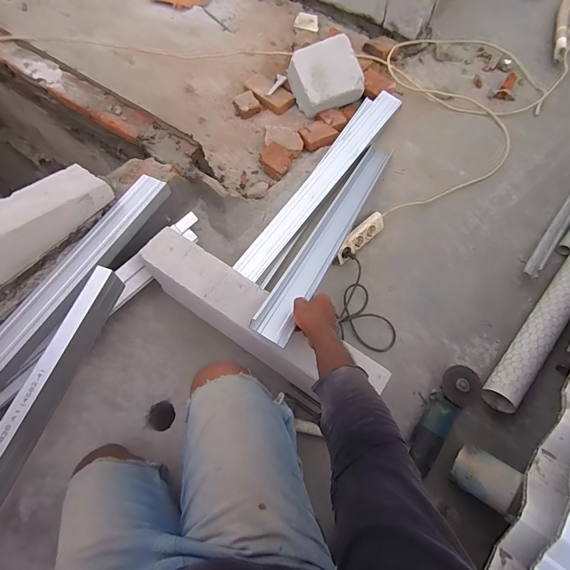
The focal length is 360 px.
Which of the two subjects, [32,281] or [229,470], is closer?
[229,470]

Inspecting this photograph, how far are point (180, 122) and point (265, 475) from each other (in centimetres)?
113.4

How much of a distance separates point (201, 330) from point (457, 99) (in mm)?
1242

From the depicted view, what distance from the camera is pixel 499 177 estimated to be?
1137 millimetres

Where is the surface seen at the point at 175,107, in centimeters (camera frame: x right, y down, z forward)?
(-38.5, -62.3, 124.9)

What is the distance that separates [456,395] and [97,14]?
76.21 inches

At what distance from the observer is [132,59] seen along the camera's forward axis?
4.534ft

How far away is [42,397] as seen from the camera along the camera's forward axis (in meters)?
0.614

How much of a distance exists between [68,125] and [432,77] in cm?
134.6

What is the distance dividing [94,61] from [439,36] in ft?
4.472

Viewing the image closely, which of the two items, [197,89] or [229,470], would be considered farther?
[197,89]

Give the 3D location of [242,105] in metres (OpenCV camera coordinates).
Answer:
(-0.144, -0.613, 1.217)

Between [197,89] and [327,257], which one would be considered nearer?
[327,257]

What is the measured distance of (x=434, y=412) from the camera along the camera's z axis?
0.790 meters

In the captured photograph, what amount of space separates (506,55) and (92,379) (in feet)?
6.056

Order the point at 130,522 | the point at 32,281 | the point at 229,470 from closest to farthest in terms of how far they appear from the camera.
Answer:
the point at 229,470 → the point at 130,522 → the point at 32,281

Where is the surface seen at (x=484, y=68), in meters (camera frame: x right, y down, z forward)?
(0.769, -0.833, 1.373)

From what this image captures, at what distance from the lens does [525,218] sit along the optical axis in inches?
42.68

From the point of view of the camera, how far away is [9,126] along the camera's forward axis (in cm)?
162.7

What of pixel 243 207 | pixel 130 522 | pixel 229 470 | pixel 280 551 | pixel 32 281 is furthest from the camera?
pixel 243 207

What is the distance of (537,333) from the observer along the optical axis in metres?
0.843

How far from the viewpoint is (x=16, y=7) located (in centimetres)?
147.3

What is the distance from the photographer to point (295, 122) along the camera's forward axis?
4.051 ft
